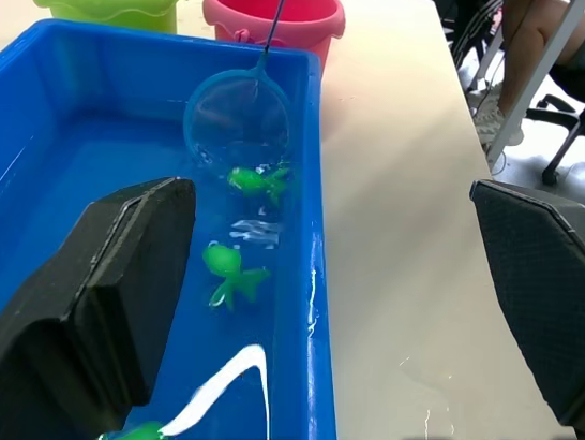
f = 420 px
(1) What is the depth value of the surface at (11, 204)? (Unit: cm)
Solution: 25 cm
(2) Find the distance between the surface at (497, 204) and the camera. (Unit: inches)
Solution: 3 in
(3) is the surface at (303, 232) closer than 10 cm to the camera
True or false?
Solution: false
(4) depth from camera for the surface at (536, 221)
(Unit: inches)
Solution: 3 in
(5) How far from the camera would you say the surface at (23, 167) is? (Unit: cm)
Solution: 27 cm
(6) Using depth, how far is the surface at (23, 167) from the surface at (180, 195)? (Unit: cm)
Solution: 24 cm
